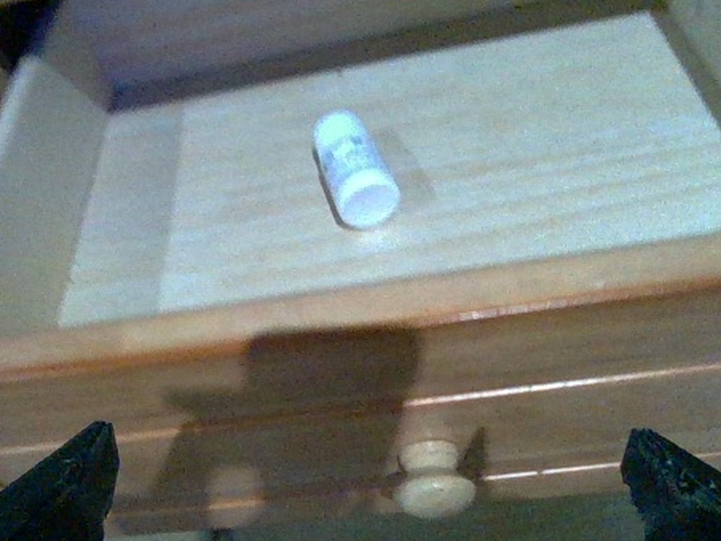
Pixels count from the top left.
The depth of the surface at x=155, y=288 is 30.2 centimeters.
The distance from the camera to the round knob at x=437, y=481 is 18.7 centimeters.
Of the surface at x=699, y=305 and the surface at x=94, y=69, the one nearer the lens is the surface at x=699, y=305.
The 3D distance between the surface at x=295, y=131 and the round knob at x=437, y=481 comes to 22.3 centimeters.
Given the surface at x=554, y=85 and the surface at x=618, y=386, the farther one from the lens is the surface at x=554, y=85.
